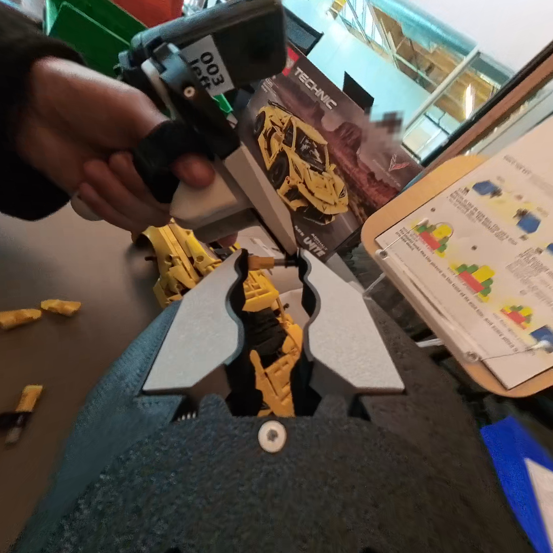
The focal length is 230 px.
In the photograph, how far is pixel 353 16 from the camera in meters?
3.823

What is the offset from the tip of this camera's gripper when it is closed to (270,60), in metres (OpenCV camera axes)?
(-0.004, -0.153, 0.028)

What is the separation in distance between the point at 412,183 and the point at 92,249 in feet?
1.593

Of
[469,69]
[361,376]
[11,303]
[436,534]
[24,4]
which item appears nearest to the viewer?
[436,534]

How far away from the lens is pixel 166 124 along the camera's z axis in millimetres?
121

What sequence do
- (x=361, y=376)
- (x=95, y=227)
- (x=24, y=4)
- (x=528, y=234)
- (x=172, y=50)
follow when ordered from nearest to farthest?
(x=361, y=376)
(x=172, y=50)
(x=95, y=227)
(x=528, y=234)
(x=24, y=4)

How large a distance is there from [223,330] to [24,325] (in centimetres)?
19.1

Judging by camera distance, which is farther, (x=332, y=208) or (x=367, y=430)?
(x=332, y=208)

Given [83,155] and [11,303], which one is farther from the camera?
[11,303]

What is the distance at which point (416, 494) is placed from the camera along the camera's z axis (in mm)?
42

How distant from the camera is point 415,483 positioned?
0.141 ft

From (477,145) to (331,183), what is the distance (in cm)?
364.3

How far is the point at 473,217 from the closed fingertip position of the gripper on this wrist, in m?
0.391

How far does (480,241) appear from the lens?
1.186 ft

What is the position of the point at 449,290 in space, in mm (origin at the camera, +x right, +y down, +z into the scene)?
(270, 22, 363)

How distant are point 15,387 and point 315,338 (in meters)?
0.202

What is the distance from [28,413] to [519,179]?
0.615m

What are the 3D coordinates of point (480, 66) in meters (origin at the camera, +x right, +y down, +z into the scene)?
(2.539, -2.615, 2.887)

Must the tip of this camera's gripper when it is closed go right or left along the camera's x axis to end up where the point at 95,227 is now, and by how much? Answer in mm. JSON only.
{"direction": "left", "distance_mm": 198}

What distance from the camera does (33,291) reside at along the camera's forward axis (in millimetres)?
187

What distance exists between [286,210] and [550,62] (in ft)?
9.466

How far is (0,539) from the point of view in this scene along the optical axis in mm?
116

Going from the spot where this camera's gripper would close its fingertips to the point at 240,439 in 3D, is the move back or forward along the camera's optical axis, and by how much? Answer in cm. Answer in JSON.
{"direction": "back", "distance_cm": 10.3}

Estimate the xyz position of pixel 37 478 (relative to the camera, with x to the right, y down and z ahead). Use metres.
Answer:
(-0.138, 0.117, 0.134)

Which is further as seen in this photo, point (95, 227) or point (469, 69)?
point (469, 69)

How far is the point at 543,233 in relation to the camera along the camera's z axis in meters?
0.336

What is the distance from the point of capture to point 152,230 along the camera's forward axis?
24.3 cm
